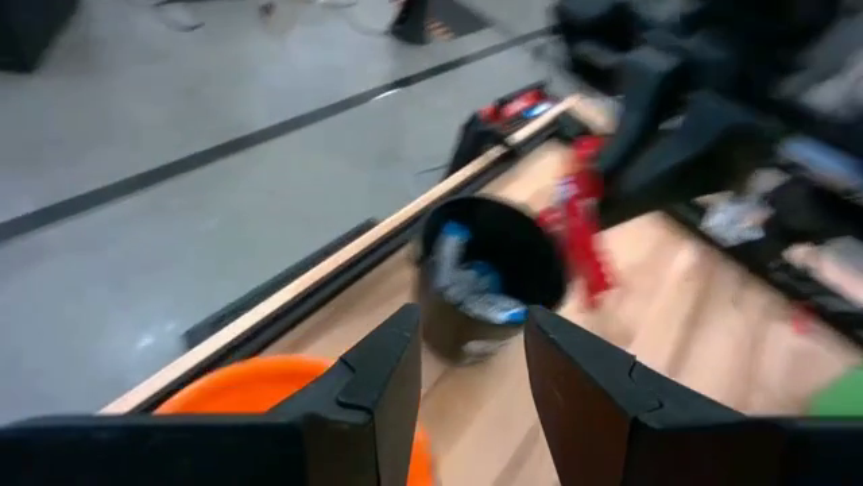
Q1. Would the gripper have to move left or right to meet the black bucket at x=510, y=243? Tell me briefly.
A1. To line up with the black bucket at x=510, y=243, the gripper must shift right.

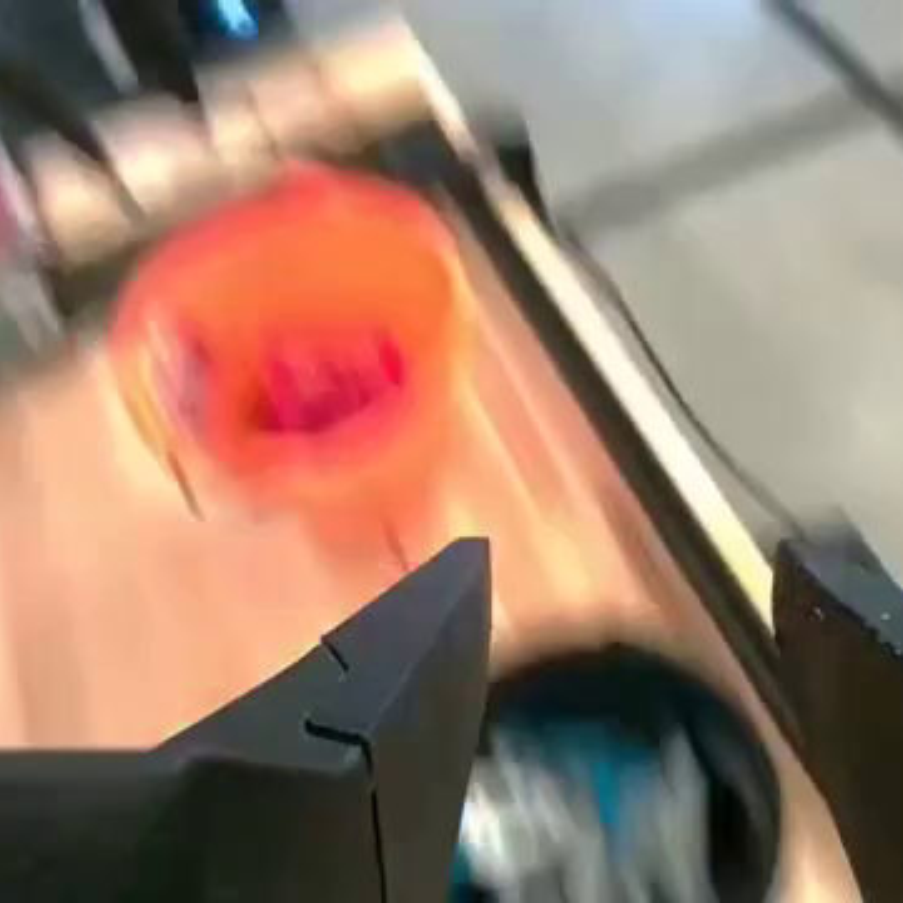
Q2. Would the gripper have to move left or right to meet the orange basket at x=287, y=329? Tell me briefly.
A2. To line up with the orange basket at x=287, y=329, the gripper must shift left.

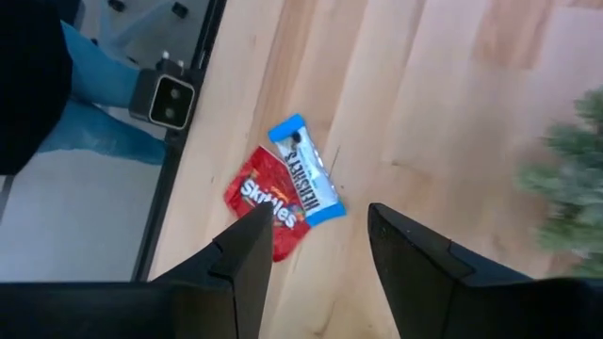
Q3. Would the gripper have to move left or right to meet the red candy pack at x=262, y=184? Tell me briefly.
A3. To line up with the red candy pack at x=262, y=184, the gripper must shift left.

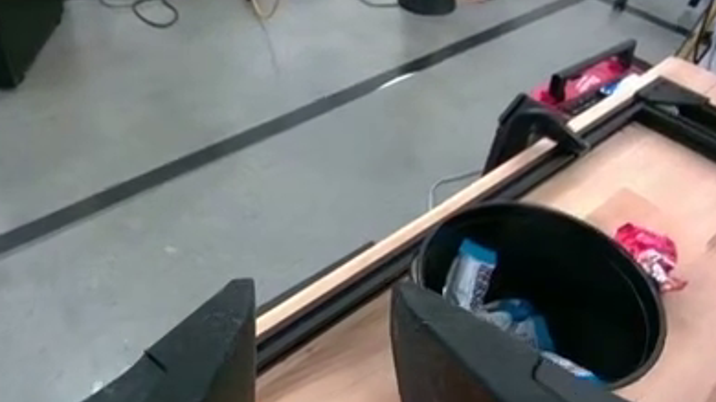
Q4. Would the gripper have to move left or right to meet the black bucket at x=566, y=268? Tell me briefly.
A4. To line up with the black bucket at x=566, y=268, the gripper must shift right.

